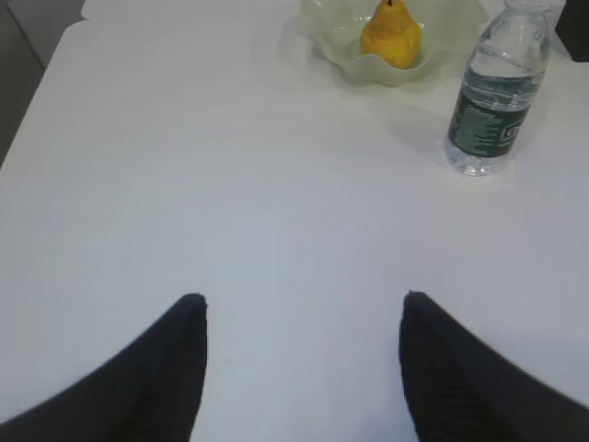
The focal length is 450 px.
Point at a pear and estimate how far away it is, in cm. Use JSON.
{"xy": [391, 36], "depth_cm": 48.0}
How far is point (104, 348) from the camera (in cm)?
33.3
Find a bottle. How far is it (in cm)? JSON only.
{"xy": [508, 62], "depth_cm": 33.7}
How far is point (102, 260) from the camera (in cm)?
37.9
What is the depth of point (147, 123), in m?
0.482
